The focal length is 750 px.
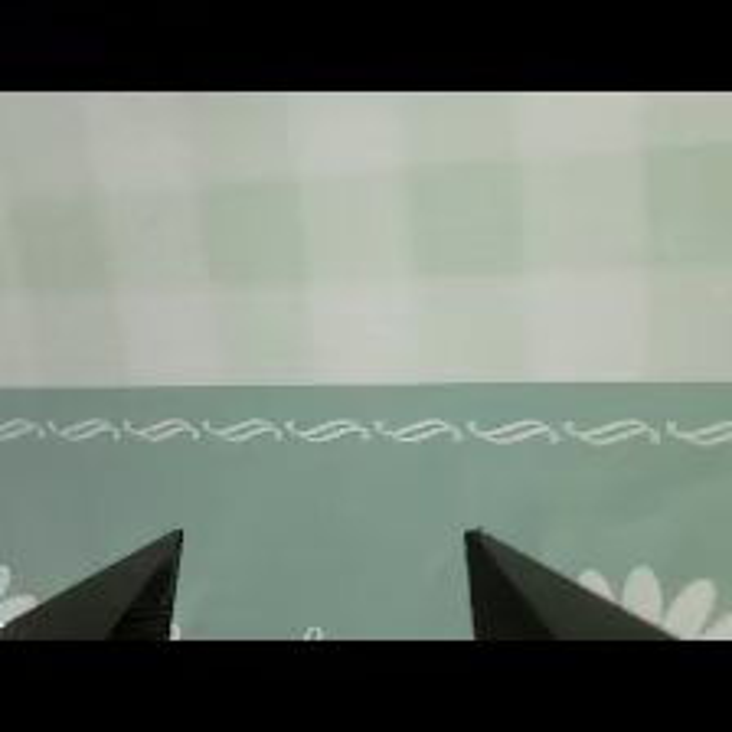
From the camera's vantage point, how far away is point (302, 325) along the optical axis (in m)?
0.302

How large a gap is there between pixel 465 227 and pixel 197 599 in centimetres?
20.0

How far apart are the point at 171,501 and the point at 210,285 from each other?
0.320ft

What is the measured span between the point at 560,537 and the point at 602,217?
12.6cm

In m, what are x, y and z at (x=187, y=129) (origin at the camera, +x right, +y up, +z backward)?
(-0.050, 0.108, -0.291)

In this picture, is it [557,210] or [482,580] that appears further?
[557,210]

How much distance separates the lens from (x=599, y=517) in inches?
11.79

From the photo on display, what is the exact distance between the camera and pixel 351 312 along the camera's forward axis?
0.297 m

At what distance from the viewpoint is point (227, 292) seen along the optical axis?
0.999 ft

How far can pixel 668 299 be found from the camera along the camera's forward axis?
10.78 inches

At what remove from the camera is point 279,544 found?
0.326 m

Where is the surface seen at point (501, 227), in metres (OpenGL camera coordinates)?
(0.068, 0.067, -0.278)

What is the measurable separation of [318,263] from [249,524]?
117 millimetres

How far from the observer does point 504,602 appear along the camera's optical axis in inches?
6.54

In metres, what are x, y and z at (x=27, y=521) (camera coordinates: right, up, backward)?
(-0.134, -0.053, -0.346)

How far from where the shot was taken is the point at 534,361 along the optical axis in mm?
288

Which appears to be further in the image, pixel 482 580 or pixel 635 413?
pixel 635 413

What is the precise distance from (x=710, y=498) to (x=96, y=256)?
26.3 cm

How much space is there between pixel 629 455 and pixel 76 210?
0.242 meters

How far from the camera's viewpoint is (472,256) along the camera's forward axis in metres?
0.283

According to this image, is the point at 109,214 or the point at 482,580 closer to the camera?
the point at 482,580
